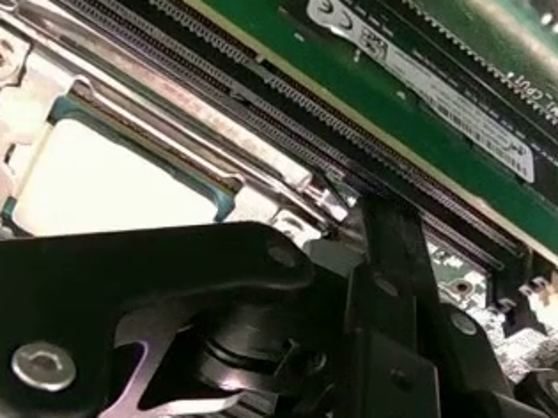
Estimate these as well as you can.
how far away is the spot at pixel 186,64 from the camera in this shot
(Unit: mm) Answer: Approximately 139 mm.
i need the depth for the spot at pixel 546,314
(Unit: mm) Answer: Depth: 143 mm.
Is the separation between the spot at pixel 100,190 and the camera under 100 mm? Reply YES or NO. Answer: NO
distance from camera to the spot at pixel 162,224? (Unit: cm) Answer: 16.5 cm, roughly.
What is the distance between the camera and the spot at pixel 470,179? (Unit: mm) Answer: About 107 mm.
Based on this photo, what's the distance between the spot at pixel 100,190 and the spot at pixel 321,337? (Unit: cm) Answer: Looks like 7.3 cm.
